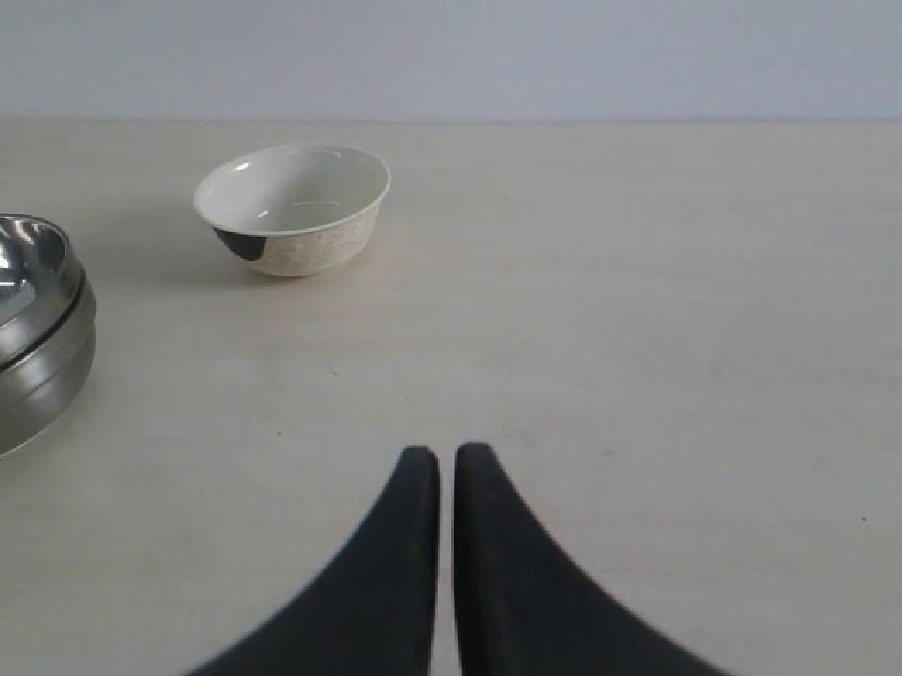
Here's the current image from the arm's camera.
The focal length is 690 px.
1. Where is the white bowl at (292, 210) left-right relative to the gripper fingers, and how far (meters)? Just the number. Use signs: + is right.
-0.108
2. if the hand moves 0.16 meters straight ahead, does it still fall short of the white bowl
(Y/N)
Y.
